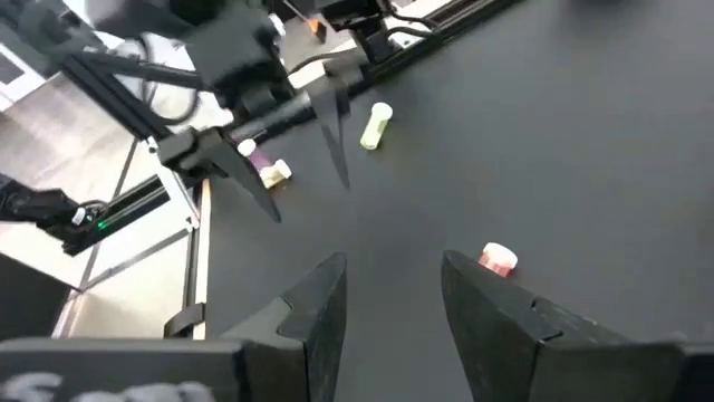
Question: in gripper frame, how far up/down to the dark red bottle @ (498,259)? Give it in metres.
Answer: It's 0.088 m down in the gripper's frame.

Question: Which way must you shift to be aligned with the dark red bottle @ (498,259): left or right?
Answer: Looks like right.

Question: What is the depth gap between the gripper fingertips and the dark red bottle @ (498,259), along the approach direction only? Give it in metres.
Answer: Around 0.158 m forward.

